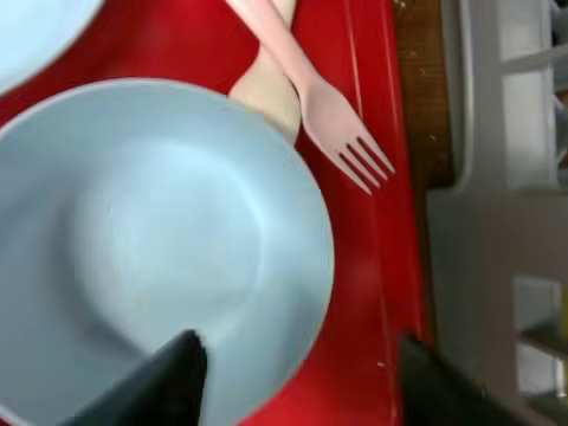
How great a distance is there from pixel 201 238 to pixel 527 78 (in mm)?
149

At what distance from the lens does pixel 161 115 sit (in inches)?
5.56

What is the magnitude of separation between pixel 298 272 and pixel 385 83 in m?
0.100

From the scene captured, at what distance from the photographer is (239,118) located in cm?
13.8

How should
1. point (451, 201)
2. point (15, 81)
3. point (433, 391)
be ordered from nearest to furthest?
point (433, 391), point (15, 81), point (451, 201)

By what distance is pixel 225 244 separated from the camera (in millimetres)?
172

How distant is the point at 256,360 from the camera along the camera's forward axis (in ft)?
0.507

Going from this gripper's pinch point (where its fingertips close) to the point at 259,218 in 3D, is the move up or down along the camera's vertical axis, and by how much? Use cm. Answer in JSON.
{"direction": "up", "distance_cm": 3.2}

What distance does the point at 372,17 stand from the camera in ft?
0.587

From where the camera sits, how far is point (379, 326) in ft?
0.656

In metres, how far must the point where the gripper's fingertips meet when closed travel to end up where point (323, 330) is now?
0.101

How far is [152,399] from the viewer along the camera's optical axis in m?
0.063

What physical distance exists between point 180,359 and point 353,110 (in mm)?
141

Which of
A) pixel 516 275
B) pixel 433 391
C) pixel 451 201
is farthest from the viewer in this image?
pixel 451 201

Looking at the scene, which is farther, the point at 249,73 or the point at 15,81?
the point at 249,73

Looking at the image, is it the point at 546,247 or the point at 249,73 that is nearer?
the point at 546,247

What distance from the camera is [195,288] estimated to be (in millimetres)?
172

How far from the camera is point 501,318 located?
0.170 metres

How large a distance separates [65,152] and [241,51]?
0.276 feet

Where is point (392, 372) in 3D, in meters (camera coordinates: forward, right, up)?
(0.203, 0.058, -0.086)

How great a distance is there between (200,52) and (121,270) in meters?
0.099

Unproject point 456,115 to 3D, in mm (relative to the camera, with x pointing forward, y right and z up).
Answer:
(201, 92, 52)

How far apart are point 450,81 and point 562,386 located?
0.155m

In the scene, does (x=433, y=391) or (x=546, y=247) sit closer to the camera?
(x=433, y=391)

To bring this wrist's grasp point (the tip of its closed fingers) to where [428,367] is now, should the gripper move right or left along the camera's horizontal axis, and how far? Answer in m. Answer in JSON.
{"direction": "right", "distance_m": 0.024}

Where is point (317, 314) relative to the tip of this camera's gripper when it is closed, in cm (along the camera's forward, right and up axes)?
(4.9, 0.9, -0.4)

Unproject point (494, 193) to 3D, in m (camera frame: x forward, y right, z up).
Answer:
(0.164, 0.092, 0.009)
